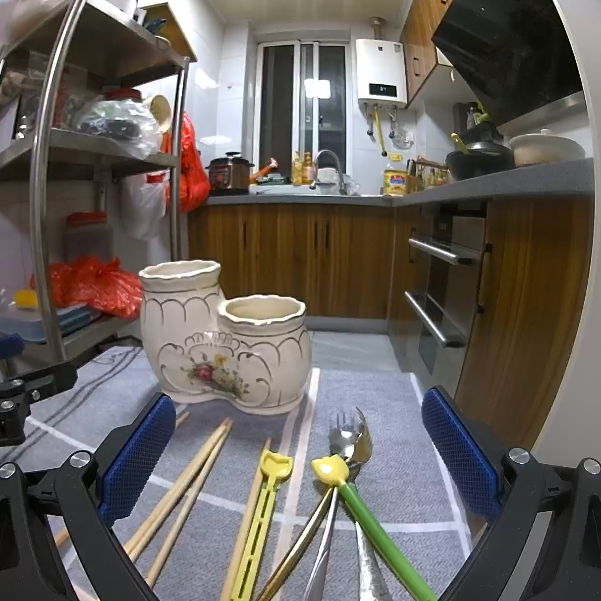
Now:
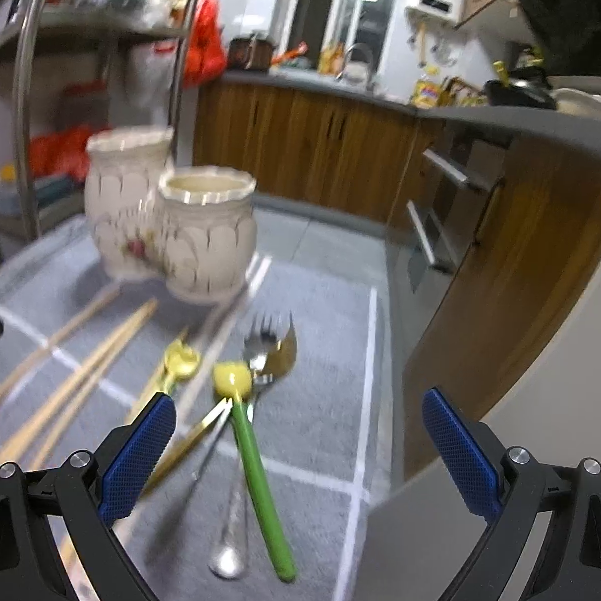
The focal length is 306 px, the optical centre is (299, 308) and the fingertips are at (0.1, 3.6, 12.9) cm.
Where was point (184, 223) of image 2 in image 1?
[255, 343]
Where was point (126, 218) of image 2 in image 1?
[193, 343]
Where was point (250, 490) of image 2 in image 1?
[379, 549]
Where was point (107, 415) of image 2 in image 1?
[215, 521]
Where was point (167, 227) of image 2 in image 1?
[237, 348]
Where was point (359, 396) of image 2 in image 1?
[433, 458]
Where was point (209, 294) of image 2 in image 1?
[279, 406]
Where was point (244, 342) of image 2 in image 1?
[327, 438]
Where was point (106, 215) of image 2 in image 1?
[171, 341]
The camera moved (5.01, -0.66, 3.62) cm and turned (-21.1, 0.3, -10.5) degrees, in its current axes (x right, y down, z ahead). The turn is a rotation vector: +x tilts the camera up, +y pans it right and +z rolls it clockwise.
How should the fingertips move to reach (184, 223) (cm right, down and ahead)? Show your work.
Match in image 1: (255, 343)
Lens distortion: too large to triangulate
Depth by eye ≈ 20.8 cm
Right of the camera ≈ -8.5 cm
Down from the camera ≈ -6.3 cm
Offset = (right, down, depth) − fingertips = (-8.5, -6.3, 20.8) − (0.1, 3.6, 12.9) = (-8.6, -9.9, 7.9) cm
Would closing now pinch that exact spot? no
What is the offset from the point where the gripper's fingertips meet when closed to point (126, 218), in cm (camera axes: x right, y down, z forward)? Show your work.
Match in image 1: (193, 343)
Lens distortion: too large to triangulate
Depth by eye ≈ 21.5 cm
Right of the camera ≈ -14.3 cm
Down from the camera ≈ -7.4 cm
Offset = (right, down, depth) − fingertips = (-14.3, -7.4, 21.5) − (0.1, 3.6, 12.9) = (-14.4, -11.0, 8.6) cm
Would closing now pinch that exact spot? no
